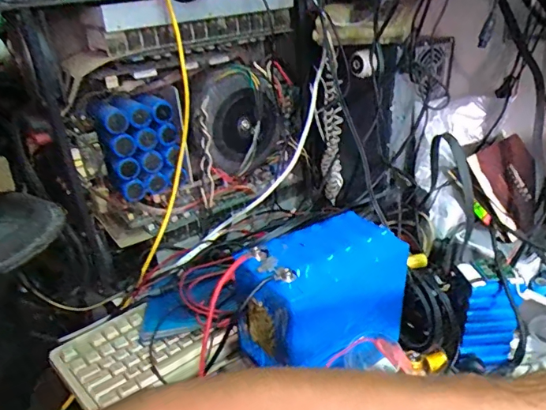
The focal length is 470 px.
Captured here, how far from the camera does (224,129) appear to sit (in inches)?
30.85

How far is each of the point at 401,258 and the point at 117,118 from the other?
437mm

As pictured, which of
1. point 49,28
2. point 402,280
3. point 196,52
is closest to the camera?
point 402,280

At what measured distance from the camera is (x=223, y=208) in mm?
838

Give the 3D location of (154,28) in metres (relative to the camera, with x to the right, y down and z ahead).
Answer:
(-0.167, -0.248, 0.661)

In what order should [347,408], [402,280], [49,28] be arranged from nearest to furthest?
[347,408] → [402,280] → [49,28]

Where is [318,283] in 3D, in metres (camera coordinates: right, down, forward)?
(0.047, 0.082, 0.486)

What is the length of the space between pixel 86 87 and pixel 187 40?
16.3 cm

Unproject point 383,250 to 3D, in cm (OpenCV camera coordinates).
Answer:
(12.8, 5.2, 54.0)

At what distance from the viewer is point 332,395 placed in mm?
335

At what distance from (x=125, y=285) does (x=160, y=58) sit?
1.180ft

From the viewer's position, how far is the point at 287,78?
2.715 feet

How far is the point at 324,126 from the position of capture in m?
0.800

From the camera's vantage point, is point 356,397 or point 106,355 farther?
point 106,355

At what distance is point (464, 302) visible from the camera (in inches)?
21.80

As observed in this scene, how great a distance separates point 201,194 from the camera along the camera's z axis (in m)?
0.802

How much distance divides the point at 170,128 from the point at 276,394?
49.6 centimetres

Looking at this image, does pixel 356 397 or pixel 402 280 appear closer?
pixel 356 397

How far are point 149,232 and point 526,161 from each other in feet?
1.977

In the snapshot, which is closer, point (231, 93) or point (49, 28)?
point (49, 28)

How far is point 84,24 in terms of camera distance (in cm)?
66.7

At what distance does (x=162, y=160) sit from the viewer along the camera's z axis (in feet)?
2.391

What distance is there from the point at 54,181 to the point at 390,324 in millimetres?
555
